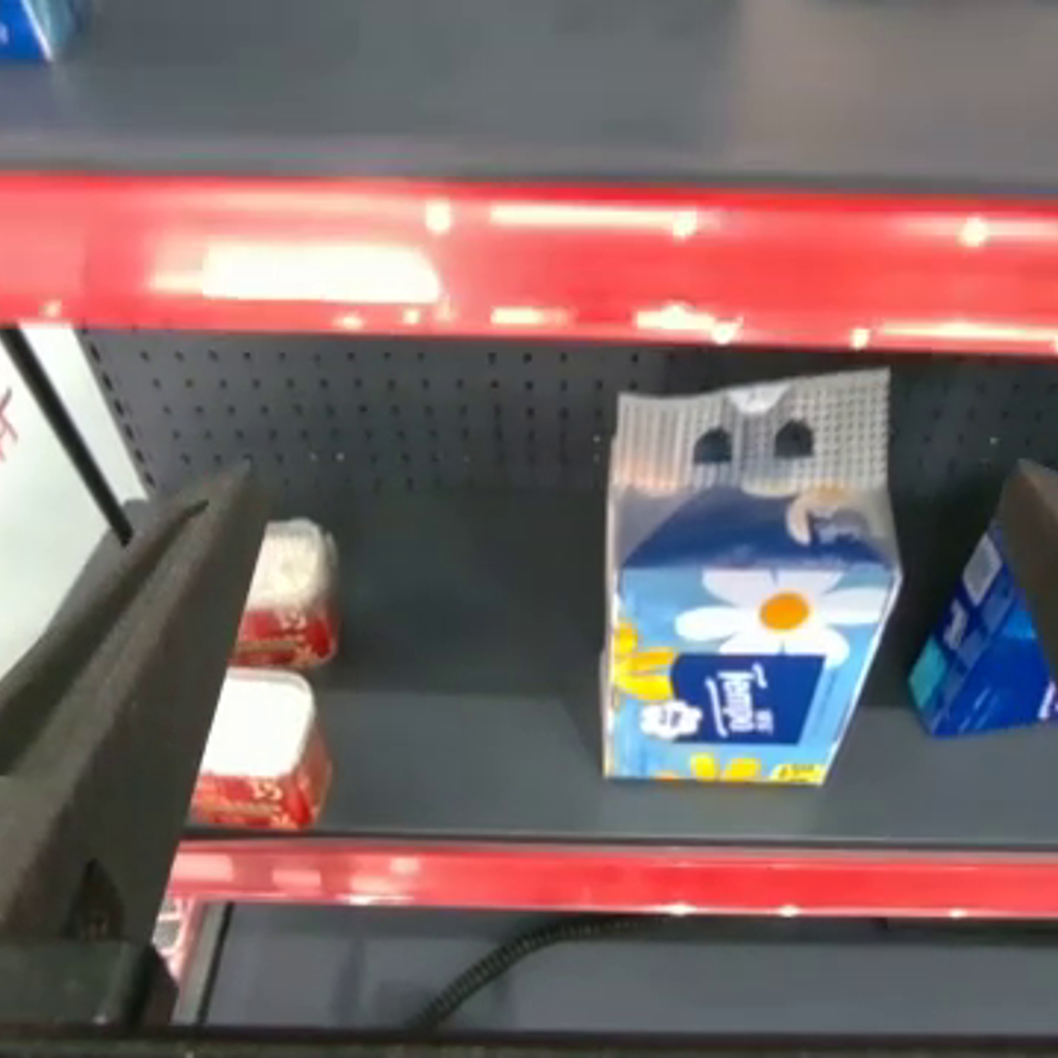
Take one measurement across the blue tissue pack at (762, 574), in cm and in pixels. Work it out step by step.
Actual span ≈ 13.5 cm
Edge pixels: (610, 569), (897, 579)
Span in the image = √((897 - 610)² + (579 - 569)²) = 287 px
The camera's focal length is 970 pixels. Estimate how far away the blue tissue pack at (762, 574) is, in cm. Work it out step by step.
Distance = focal length × actual span / span in the image = 970 × 13.5 / 287 = 45.6 cm
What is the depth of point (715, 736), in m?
0.553
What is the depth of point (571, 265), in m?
0.260
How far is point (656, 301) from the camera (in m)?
0.262
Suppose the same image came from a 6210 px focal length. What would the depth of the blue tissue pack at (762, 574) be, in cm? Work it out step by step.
Distance = focal length × actual span / span in the image = 6210 × 13.5 / 287 = 292.1 cm
